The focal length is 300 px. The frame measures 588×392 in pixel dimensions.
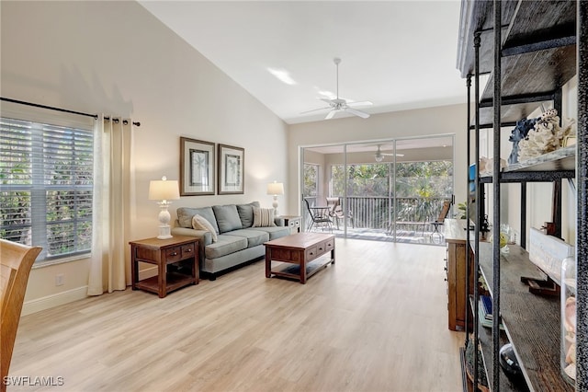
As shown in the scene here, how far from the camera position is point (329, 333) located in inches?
102

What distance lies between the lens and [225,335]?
8.43 ft

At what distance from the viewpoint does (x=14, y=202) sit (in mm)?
2955

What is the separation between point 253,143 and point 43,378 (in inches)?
203

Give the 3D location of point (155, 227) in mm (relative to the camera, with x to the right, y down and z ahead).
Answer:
(-1992, 457, 4316)

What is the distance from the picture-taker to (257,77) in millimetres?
5660

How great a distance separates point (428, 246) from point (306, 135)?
3819mm

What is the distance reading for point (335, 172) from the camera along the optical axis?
7465 mm

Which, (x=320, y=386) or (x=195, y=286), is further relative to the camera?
(x=195, y=286)

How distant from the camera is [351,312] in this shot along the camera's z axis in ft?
9.91

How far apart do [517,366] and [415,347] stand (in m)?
1.25

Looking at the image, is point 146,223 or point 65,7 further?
point 146,223

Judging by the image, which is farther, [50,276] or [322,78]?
[322,78]

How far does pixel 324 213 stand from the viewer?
24.8ft

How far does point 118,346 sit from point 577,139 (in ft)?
9.74

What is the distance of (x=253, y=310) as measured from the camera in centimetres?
309

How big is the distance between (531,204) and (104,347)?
3.43 metres

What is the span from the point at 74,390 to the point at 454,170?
21.0 feet

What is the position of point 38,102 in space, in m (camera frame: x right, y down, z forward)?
(-2.65, -0.97, 3.10)

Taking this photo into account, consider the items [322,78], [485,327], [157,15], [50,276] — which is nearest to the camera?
[485,327]

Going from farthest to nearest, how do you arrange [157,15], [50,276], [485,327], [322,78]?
[322,78], [157,15], [50,276], [485,327]

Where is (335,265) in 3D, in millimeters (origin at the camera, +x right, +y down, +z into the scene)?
(667, 1107, 4781)

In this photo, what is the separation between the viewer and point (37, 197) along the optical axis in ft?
10.3
